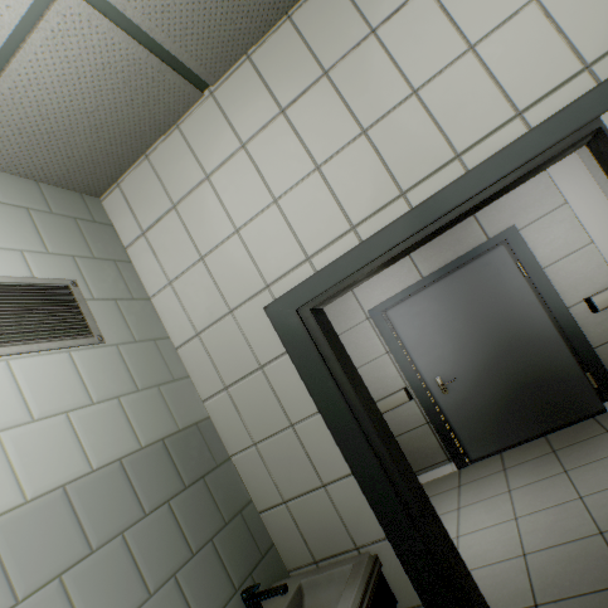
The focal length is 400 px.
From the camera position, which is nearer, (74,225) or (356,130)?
(356,130)

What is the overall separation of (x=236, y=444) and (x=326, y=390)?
625 millimetres

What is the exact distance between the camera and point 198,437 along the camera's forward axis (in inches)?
79.3

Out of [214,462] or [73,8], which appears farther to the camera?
[214,462]

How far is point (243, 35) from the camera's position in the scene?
196 centimetres

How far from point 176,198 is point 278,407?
125 centimetres

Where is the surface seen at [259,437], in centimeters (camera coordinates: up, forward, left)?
(-71, 206, 23)

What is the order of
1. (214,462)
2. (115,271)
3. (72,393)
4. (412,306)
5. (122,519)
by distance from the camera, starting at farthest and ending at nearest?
(412,306) > (115,271) > (214,462) > (72,393) > (122,519)

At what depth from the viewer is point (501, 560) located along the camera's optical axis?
2724 mm

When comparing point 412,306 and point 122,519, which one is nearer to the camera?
point 122,519

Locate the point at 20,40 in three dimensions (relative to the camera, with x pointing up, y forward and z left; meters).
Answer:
(0.93, 1.51, 1.01)

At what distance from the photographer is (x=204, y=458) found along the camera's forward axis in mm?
1968

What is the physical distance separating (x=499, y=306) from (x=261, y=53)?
3658 millimetres

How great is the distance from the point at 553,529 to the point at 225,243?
299cm

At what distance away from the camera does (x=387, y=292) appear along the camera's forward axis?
4.99 m

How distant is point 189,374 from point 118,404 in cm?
52

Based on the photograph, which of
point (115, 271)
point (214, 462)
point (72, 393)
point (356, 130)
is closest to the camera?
point (72, 393)

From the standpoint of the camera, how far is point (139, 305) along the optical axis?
220 cm

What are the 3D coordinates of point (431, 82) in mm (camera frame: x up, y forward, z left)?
(906, 1744, -525)

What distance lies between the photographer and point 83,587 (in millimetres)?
1233

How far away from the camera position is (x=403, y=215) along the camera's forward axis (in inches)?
69.6

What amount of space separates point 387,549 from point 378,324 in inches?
132

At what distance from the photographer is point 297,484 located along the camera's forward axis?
199 cm
